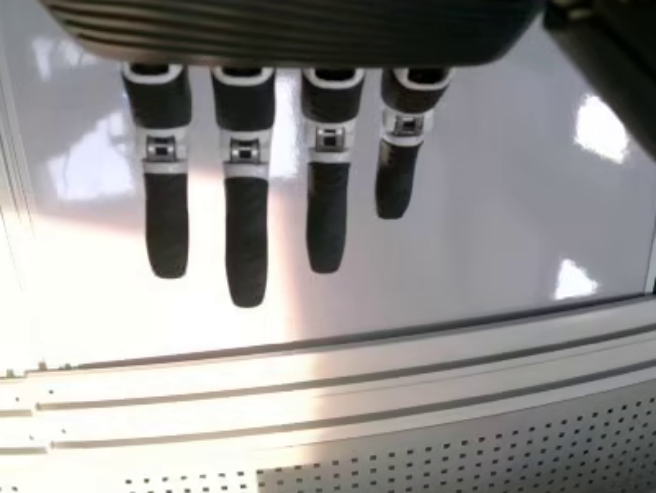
Pixel <414, 308> — depth, in cm?
63.4
Can you tell how far pixel <82, 461> is from the camera, in cm?
65.0
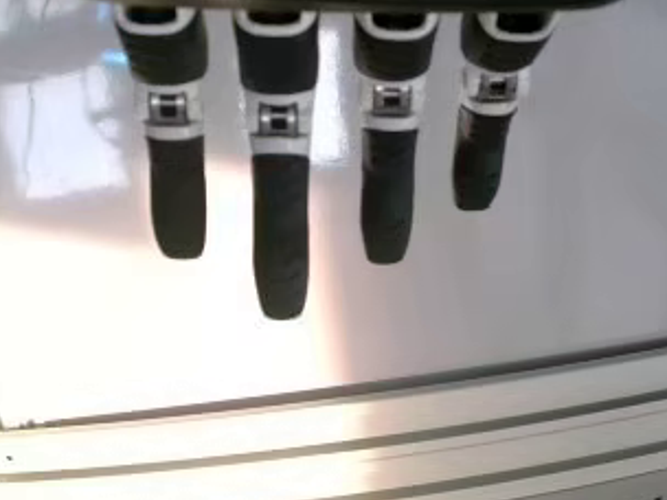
Pixel <148, 417> — depth, in cm?
62.8
Can you tell how far pixel <148, 354> is from the camera, in cm?
60.3
